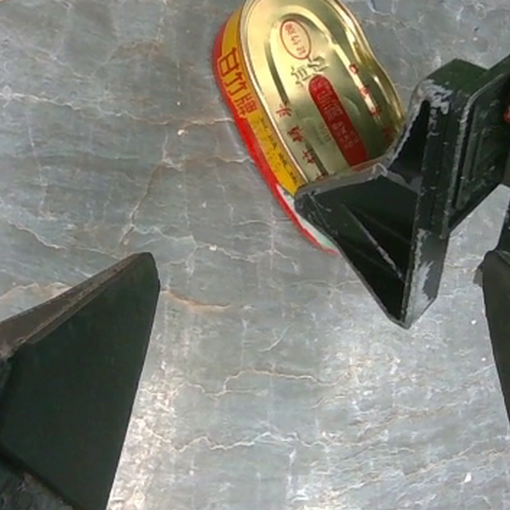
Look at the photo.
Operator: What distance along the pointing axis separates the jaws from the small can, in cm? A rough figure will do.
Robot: 13
